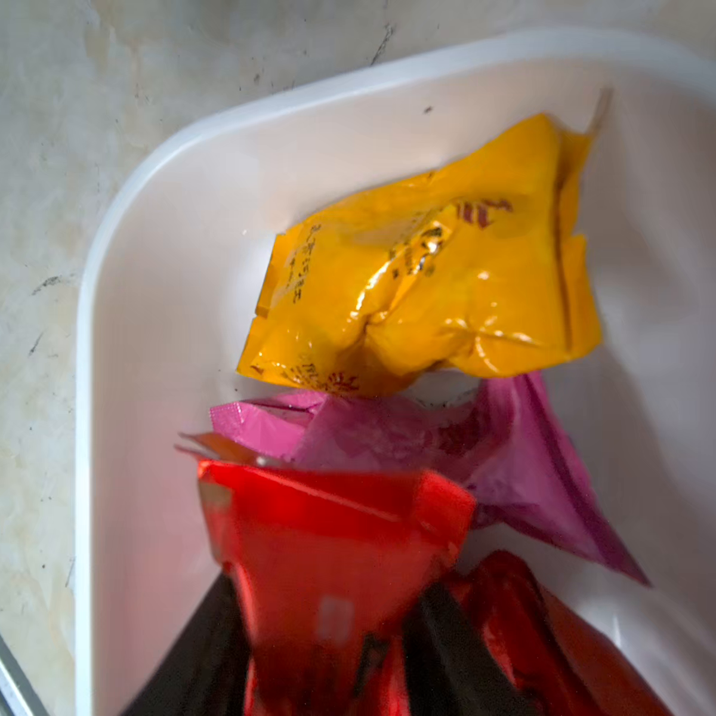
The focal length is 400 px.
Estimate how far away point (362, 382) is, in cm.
11.8
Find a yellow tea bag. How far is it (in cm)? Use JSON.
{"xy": [434, 272], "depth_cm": 9.3}
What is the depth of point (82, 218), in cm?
19.8
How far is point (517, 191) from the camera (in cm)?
8.8
